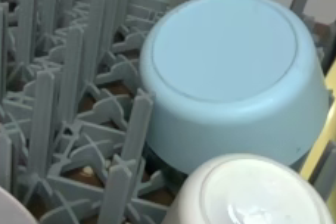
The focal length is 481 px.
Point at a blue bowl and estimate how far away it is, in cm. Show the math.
Position in the image: (232, 80)
Edges: (148, 91), (322, 72)
Apparent size = sqrt((322 - 148)^2 + (91 - 72)^2) = 175 px
Actual size ≈ 9.3 cm
Distance from the camera = focal length * actual size / apparent size = 481 * 9.3 / 175 = 25.6 cm
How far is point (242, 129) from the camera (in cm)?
23.7
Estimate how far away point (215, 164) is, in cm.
18.1
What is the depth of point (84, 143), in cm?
32.0
